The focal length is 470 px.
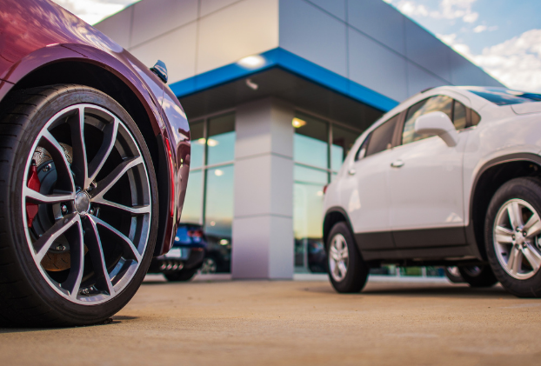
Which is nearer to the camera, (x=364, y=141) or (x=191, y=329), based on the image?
(x=191, y=329)

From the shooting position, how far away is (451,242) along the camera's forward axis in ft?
13.9

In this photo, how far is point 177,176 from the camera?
2545 mm

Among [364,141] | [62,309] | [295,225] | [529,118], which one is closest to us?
[62,309]

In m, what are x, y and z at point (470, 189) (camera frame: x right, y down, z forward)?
(1.66, 0.06, 4.03)

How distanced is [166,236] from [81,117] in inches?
29.8

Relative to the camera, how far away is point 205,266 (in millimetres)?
11653

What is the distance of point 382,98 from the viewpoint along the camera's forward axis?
13.0 meters

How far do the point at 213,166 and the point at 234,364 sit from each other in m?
11.9

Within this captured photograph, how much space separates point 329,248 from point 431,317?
348 centimetres

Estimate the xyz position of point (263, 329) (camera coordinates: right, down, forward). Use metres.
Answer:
(-0.03, 0.54, 1.75)

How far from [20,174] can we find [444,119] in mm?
3546

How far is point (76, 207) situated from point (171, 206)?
1.98 feet

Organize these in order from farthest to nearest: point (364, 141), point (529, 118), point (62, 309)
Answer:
1. point (364, 141)
2. point (529, 118)
3. point (62, 309)

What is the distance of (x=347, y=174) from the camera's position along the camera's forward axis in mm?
5647

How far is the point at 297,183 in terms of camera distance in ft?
39.9

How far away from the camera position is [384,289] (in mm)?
6380

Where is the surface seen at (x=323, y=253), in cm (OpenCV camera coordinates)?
(134, 177, 1203)

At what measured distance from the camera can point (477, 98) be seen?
4.26 m

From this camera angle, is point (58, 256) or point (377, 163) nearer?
point (58, 256)

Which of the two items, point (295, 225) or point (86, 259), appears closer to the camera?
point (86, 259)

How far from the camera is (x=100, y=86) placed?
2306mm

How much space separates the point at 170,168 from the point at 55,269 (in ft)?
2.43
